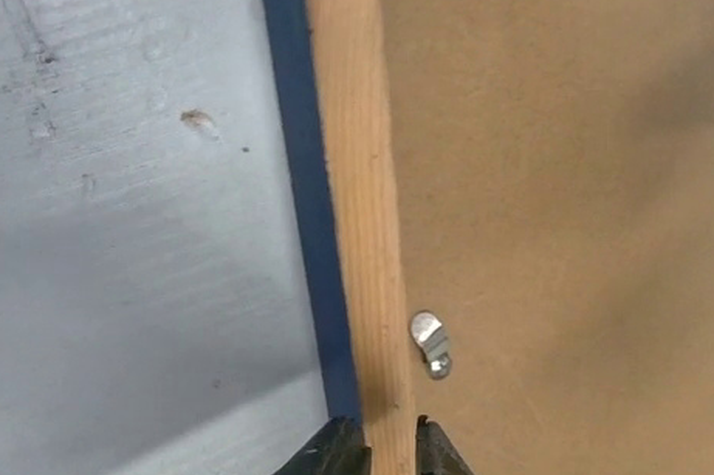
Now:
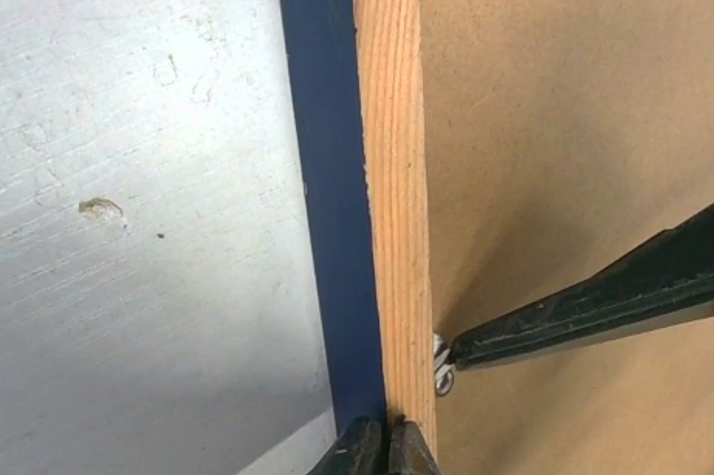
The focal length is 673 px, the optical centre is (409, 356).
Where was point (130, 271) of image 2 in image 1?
[218, 176]
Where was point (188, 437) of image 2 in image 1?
[256, 333]
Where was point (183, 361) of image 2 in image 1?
[257, 263]
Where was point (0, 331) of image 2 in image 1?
[112, 211]
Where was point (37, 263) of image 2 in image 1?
[145, 158]
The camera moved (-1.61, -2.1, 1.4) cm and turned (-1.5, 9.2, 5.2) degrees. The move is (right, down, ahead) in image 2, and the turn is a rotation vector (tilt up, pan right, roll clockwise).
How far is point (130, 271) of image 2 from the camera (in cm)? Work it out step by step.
Match in image 1: (218, 176)
Lens distortion: small
Without the rotation = (218, 176) rotated by (1.5, -9.2, -5.2) degrees = (75, 169)
Parallax in y = 169 - 271 = -102 px
Pixels from centre = 169 - 356 = -187 px
Depth = (focal length * move down - pixels from centre * move ahead) / parallax = (673 * (-2.1) - (-187) * 1.4) / (-102) = (-1413.3 - (-261.8)) / (-102) = -1151.5 / (-102) = 11.3 cm
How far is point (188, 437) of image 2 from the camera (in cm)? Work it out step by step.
Match in image 1: (256, 333)
Lens distortion: small
Without the rotation = (256, 333) rotated by (1.5, -9.2, -5.2) degrees = (135, 333)
Parallax in y = 333 - 437 = -104 px
Pixels from centre = 333 - 356 = -23 px
Depth = (focal length * move down - pixels from centre * move ahead) / parallax = (673 * (-2.1) - (-23) * 1.4) / (-104) = (-1413.3 - (-32.2)) / (-104) = -1381.1 / (-104) = 13.3 cm
